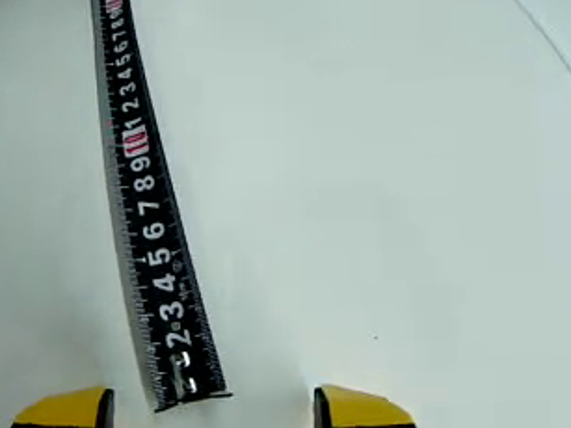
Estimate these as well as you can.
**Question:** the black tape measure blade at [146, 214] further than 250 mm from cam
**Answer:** No.

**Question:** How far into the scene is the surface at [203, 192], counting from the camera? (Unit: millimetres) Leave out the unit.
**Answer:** 156

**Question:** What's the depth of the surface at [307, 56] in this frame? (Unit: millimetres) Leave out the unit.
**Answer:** 199

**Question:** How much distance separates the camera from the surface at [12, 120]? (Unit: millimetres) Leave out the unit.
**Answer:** 147

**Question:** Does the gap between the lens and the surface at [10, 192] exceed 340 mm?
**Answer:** No.

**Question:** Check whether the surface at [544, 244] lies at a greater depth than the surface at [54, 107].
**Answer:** Yes.

